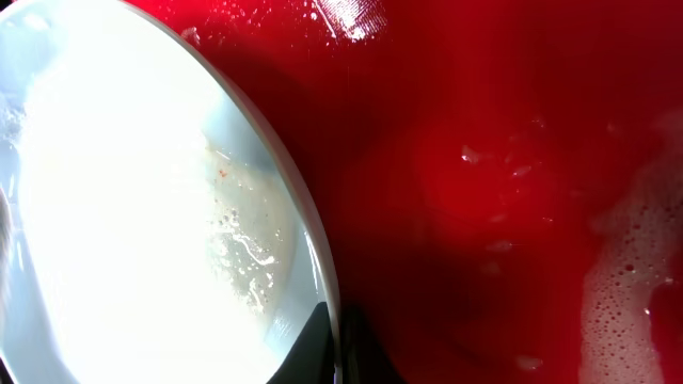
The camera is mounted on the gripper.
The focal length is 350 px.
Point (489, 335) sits 7.7cm from the camera.
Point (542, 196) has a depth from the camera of 6.7cm.
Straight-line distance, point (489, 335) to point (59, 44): 16.1cm.
